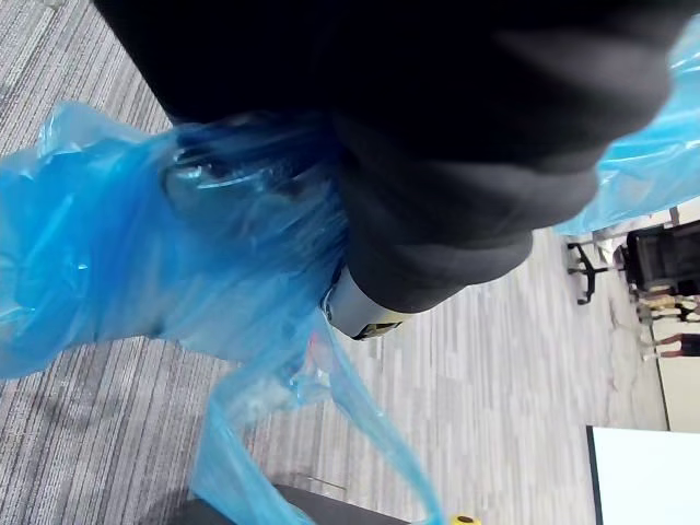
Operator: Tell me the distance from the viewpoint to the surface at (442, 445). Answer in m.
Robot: That's 0.979 meters.
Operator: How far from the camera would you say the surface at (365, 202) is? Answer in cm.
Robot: 7.7 centimeters, roughly.
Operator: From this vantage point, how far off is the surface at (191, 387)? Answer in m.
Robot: 0.573 meters from the camera.
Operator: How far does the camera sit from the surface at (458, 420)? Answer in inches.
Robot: Depth: 40.9 inches.
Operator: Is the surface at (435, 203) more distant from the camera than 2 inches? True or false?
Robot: True
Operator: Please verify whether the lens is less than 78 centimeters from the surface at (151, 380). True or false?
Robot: True
